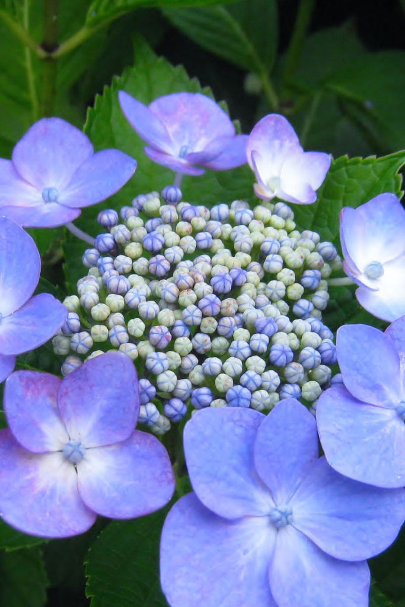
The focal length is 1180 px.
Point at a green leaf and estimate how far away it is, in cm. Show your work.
Location: (128, 141)
Endpoints: (72, 292), (166, 60)
Size in the image = √((166 − 72)² + (292 − 60)²) = 250 px
Actual size ≈ 7.0 cm
Distance = focal length × actual size ÷ size in the image = 1180 × 7.0 ÷ 250 = 33.0 cm
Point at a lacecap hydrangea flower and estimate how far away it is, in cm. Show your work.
Location: (206, 305)
Endpoints: (67, 298), (327, 327)
Size in the image = √((327 − 67)² + (327 − 298)²) = 262 px
Actual size ≈ 6.0 cm
Distance = focal length × actual size ÷ size in the image = 1180 × 6.0 ÷ 262 = 27.0 cm
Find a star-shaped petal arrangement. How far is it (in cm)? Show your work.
Location: (186, 131)
Endpoints: (121, 106), (245, 156)
Size in the image = √((245 − 121)² + (156 − 106)²) = 134 px
Actual size ≈ 3.5 cm
Distance = focal length × actual size ÷ size in the image = 1180 × 3.5 ÷ 134 = 30.8 cm
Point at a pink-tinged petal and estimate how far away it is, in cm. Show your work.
Location: (226, 461)
Endpoints: (211, 408), (241, 516)
Size in the image = √((241 − 211)² + (516 − 408)²) = 112 px
Actual size ≈ 2.3 cm
Distance = focal length × actual size ÷ size in the image = 1180 × 2.3 ÷ 112 = 24.2 cm
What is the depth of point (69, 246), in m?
0.32
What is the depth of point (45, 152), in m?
0.30
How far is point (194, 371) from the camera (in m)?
0.27
